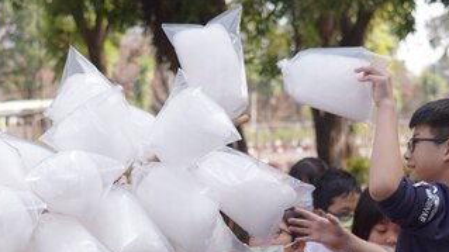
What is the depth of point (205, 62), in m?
2.713
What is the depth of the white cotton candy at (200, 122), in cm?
258.2
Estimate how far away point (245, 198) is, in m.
2.699
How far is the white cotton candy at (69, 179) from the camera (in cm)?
242.2
